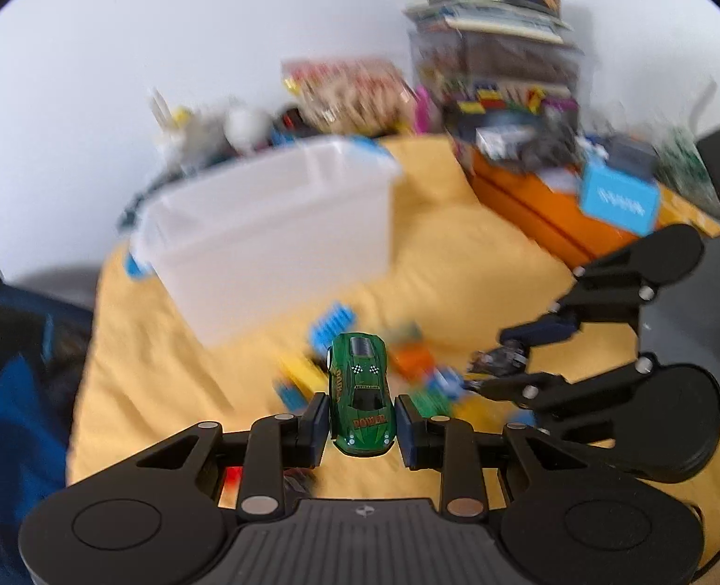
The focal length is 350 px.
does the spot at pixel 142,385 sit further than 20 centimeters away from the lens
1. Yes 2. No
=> 1. Yes
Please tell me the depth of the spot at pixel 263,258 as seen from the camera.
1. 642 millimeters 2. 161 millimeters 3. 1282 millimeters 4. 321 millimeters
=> 4. 321 millimeters
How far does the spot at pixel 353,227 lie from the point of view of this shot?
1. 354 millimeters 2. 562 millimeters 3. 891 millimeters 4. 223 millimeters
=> 1. 354 millimeters
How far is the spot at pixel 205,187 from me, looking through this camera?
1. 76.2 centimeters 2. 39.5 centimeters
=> 2. 39.5 centimeters
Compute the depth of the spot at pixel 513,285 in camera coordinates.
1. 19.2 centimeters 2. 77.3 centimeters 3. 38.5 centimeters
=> 3. 38.5 centimeters
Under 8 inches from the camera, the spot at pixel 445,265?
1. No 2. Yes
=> 1. No
